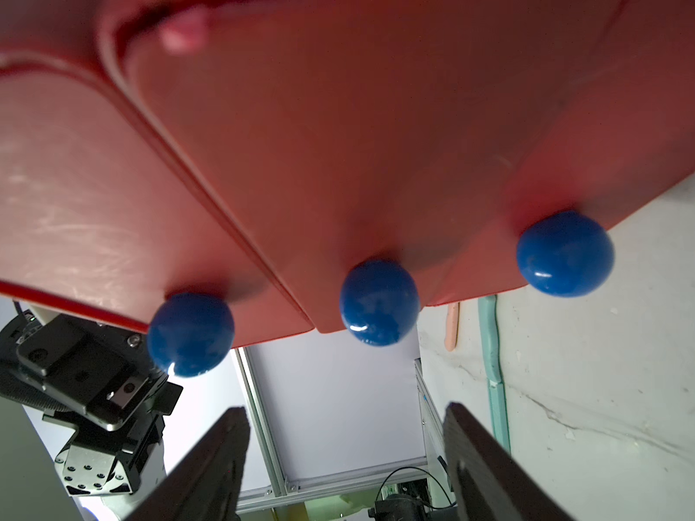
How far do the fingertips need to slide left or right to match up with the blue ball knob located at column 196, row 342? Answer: Left by 5 cm.
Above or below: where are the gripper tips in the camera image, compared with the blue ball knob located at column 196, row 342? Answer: Below.
